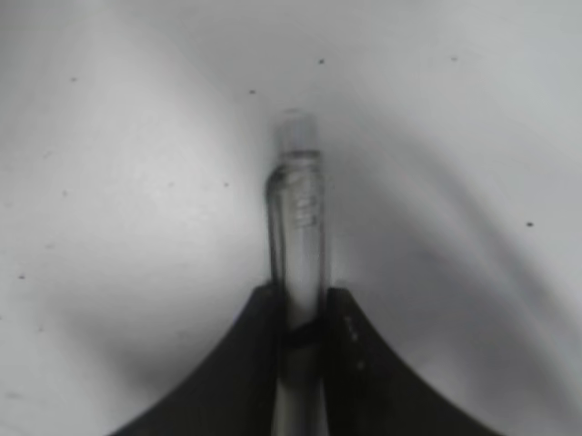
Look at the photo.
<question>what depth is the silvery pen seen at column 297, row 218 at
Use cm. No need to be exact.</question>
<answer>Roughly 12 cm.</answer>
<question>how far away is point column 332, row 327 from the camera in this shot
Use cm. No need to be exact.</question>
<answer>About 10 cm from the camera.</answer>
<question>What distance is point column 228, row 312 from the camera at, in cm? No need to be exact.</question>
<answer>Its depth is about 13 cm.</answer>
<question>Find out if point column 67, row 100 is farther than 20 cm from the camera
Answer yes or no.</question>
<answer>no</answer>
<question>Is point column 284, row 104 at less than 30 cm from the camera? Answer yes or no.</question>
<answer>yes</answer>
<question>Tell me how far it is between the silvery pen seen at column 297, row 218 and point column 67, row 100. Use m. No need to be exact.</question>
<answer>It comes to 0.07 m.</answer>
